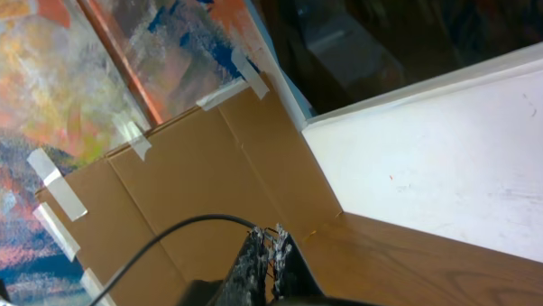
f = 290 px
**Give me the depth of the spot at pixel column 274, row 173. I need it in mm.**
1043

**Give me the depth of the spot at pixel column 145, row 211. I need it in mm.**
901

**Give me the depth of the spot at pixel column 312, row 32. I need it in mm.**
1118

**Give me the depth of the spot at pixel column 531, row 106. I need it in mm.**
428

**Give me the depth of the spot at pixel column 21, row 27. I need it in mm.**
823

**Give me the depth of the spot at pixel column 395, row 30. I need it in mm.**
1255

**How far does the camera sit from the spot at pixel column 113, row 101? I need it in mm.**
893

**What's the straight distance from the spot at pixel column 274, row 173 over to the spot at pixel column 312, row 32? I need it in mm.**
556

